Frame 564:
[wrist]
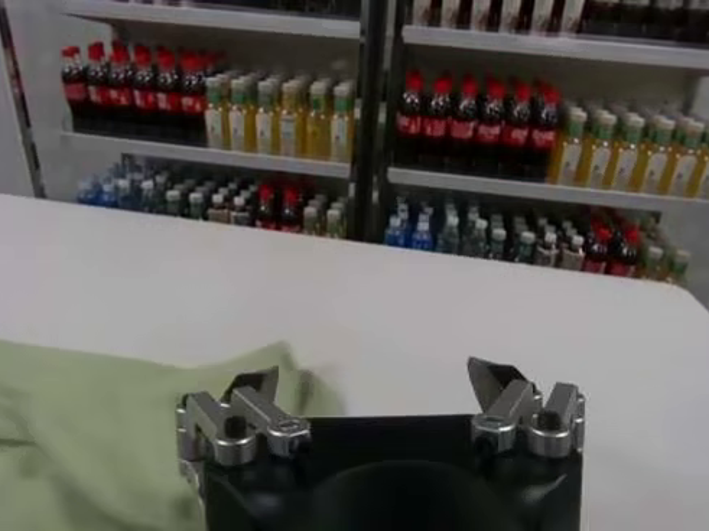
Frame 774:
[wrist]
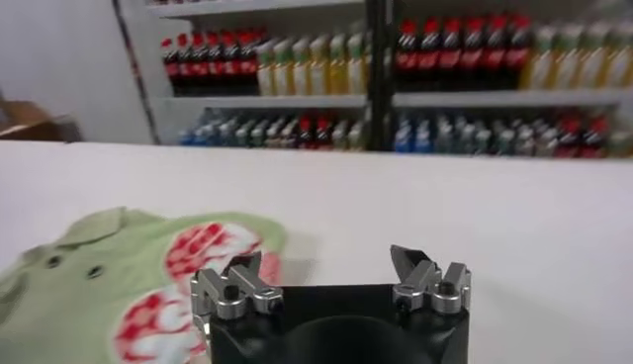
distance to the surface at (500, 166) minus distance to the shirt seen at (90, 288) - 18.5 centimeters.
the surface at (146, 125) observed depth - 230.5 centimeters.
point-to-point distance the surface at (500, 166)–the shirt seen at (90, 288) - 55.5 centimeters.
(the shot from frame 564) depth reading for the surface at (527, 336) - 47.5 centimeters.
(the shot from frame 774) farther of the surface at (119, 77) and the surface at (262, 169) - The surface at (119, 77).
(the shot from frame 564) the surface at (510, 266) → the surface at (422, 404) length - 30.4 centimeters.
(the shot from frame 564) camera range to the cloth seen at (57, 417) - 33.9 centimeters.
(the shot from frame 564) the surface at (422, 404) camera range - 37.7 centimeters.
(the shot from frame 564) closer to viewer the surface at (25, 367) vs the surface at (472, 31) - The surface at (25, 367).
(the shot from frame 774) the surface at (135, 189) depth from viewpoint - 52.1 centimeters.
